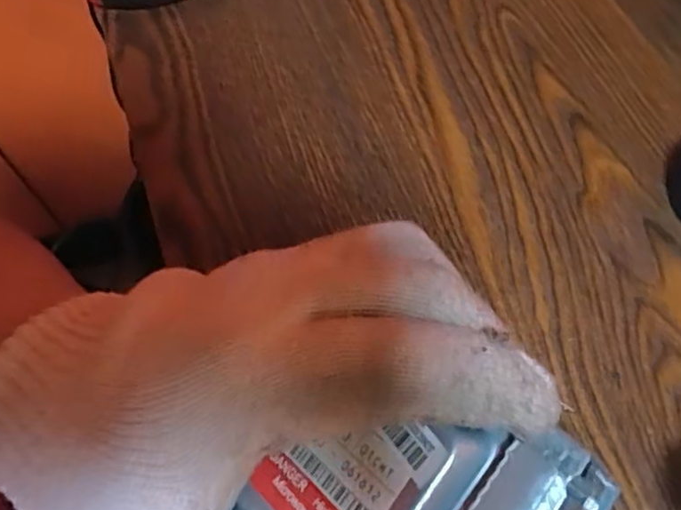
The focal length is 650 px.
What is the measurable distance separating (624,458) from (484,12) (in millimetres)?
275

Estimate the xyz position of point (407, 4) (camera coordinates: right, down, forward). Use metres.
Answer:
(0.045, -0.166, 0.416)

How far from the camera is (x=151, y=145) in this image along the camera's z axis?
371 mm

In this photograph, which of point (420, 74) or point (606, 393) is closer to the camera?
point (606, 393)

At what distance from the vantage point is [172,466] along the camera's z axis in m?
0.169

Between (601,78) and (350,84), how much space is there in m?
0.154

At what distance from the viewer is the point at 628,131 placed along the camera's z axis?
1.189 feet

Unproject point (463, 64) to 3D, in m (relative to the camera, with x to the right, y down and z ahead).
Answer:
(0.077, -0.119, 0.390)

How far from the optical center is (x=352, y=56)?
15.60 inches

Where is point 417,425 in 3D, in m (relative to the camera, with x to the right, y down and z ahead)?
(0.020, 0.043, 0.169)

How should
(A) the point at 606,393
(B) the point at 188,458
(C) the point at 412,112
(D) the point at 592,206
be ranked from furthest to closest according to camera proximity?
(C) the point at 412,112 > (D) the point at 592,206 > (A) the point at 606,393 > (B) the point at 188,458

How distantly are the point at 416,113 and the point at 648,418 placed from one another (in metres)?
0.203

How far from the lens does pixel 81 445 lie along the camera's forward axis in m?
0.179

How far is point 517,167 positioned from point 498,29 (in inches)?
3.97

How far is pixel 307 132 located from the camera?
36.9 centimetres

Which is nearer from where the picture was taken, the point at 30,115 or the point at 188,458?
the point at 188,458

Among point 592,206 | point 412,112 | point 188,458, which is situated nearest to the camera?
point 188,458

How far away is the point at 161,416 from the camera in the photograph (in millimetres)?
168

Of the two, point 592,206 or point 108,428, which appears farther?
point 592,206

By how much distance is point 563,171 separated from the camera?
13.87 inches

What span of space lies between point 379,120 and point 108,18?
0.190 meters

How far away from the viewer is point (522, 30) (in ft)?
1.293

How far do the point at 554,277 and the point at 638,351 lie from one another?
0.052 metres
